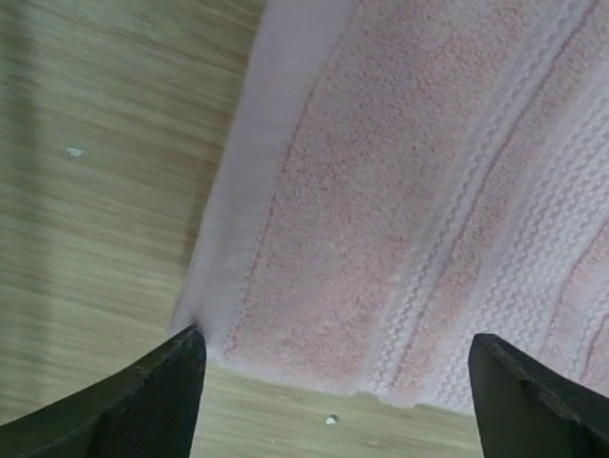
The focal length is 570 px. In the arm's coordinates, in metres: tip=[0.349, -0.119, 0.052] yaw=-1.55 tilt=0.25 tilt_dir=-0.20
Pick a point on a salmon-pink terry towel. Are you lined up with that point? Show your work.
Salmon-pink terry towel: pixel (534, 133)
Going straight down, the gripper lands at: (336, 261)
Gap right in the image ≈ 0.055 m
Gap up in the image ≈ 0.042 m
Image right, in the arm's axes = (cos(yaw), sin(yaw)) = (cos(-1.55), sin(-1.55)) = (0.021, -1.000)
Image up, in the arm's axes = (-sin(yaw), cos(yaw)) = (1.000, 0.021)
Move = gap right · image right + gap up · image up = 0.055 · (0.021, -1.000) + 0.042 · (1.000, 0.021) = (0.043, -0.054) m
Target = tip + move = (0.349, -0.119) + (0.043, -0.054) = (0.392, -0.173) m
Distance to move = √(0.043² + (-0.054)²) = 0.069 m
Lined up (within 0.02 m)? 0.069 ≥ 0.02, so no
